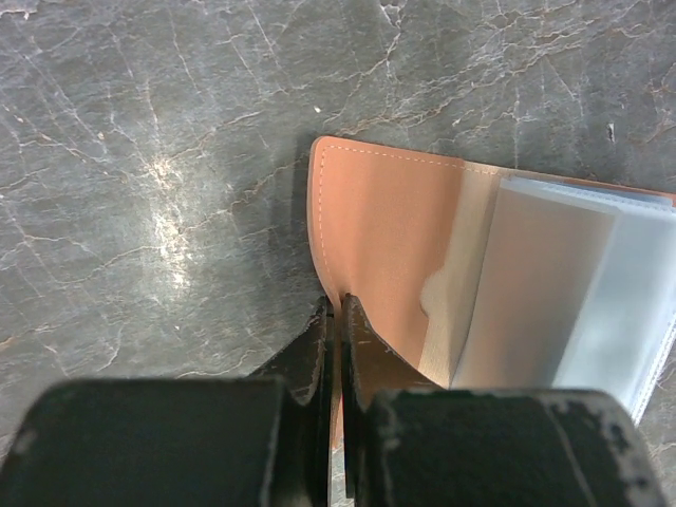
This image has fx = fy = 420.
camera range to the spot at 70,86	123 millimetres
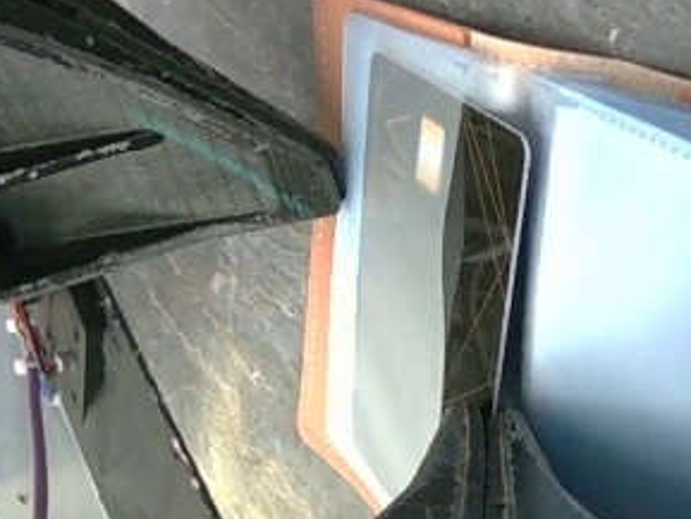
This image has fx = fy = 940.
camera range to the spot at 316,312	220 millimetres
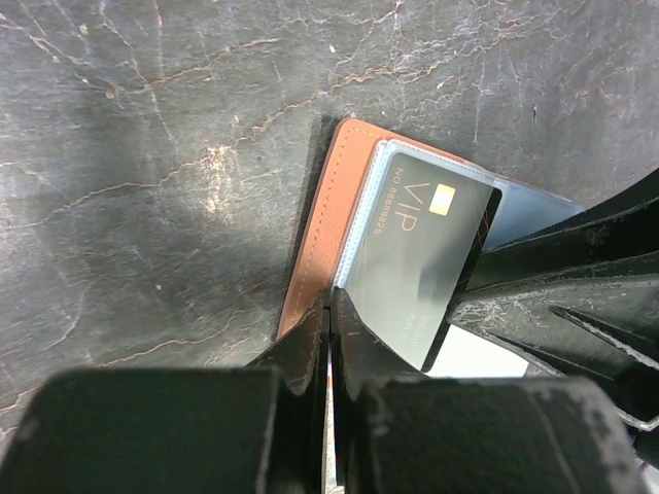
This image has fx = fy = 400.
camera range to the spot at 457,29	154 millimetres
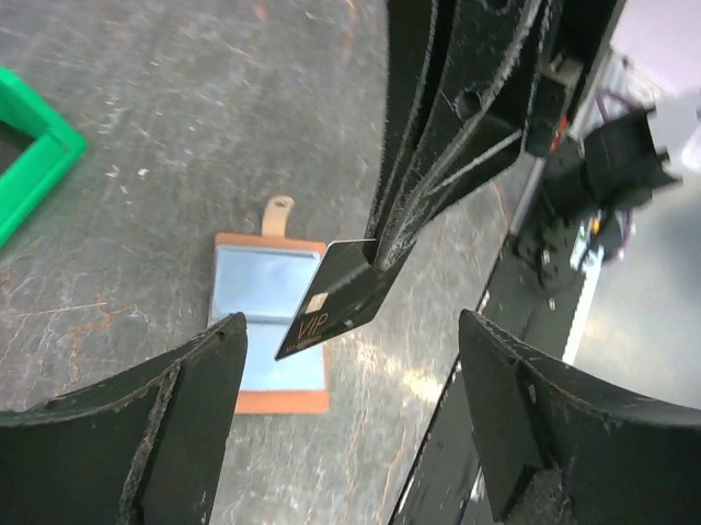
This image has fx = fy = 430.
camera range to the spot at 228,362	123 millimetres
